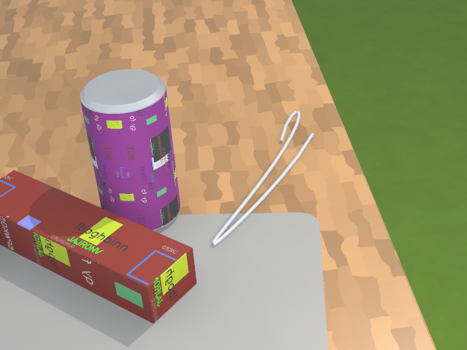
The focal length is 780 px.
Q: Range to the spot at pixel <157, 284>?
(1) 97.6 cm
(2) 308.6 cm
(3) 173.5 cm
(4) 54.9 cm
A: 4
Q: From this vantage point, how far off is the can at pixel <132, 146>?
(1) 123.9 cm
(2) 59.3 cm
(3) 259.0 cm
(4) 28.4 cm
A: 2
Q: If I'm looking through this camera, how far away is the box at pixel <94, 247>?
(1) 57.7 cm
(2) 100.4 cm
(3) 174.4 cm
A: 1
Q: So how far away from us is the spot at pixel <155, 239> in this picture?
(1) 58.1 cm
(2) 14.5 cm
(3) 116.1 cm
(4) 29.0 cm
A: 1
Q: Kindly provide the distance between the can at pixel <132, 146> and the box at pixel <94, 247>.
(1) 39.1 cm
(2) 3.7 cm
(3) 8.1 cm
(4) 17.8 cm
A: 3
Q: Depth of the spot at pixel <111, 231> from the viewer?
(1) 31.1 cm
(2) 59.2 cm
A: 2
